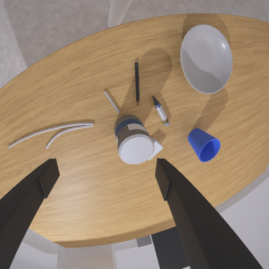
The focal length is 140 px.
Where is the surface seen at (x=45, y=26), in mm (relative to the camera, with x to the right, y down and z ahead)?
(-659, -852, 706)

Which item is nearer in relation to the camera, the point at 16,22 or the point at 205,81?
the point at 205,81

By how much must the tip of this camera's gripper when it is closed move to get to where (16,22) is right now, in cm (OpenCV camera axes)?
(-90.9, -96.6, 48.9)

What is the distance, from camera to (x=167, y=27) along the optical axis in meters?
0.262

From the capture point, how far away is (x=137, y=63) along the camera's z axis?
28.7 centimetres

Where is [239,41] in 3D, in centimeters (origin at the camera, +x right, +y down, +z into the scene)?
(36.0, -29.9, 30.3)

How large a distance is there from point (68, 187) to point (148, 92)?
41.0 cm

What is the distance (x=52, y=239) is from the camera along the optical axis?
681 millimetres

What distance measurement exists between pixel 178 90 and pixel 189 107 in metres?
0.064

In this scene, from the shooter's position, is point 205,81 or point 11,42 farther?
point 11,42

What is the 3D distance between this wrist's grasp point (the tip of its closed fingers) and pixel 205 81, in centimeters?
36.6

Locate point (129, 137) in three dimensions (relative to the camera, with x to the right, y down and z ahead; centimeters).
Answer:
(-1.0, 0.5, 26.1)

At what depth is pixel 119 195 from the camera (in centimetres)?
50.7

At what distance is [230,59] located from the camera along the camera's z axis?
295 millimetres

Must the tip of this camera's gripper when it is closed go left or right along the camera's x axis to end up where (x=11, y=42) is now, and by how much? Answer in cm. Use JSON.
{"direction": "left", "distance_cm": 97.3}

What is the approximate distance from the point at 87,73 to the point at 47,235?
39.44 inches

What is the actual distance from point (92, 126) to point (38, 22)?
3.657 feet

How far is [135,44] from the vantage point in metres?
0.272

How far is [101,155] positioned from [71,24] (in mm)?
1038

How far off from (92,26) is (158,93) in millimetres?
929

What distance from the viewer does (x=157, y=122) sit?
1.258 ft

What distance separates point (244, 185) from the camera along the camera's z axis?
0.824 metres

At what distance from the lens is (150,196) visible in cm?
55.2
